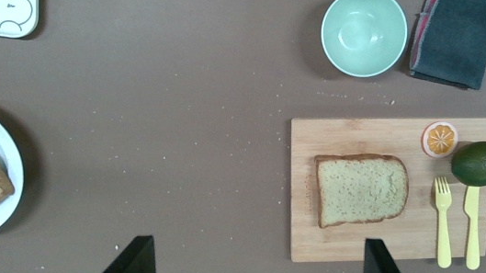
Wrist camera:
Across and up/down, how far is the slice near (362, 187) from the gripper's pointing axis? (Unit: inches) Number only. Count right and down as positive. 5.2, 3.6
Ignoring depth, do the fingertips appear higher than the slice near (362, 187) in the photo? no
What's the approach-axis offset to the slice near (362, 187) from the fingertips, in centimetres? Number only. 37.4
